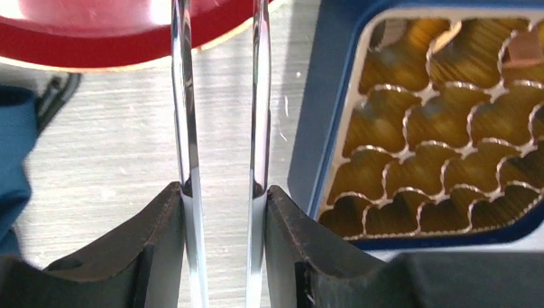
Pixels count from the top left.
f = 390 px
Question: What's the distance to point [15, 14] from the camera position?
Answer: About 19.9 cm.

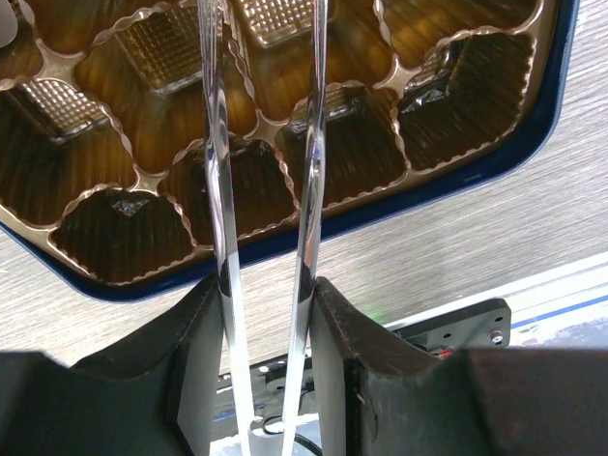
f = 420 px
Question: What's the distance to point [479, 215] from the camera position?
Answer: About 25.9 cm.

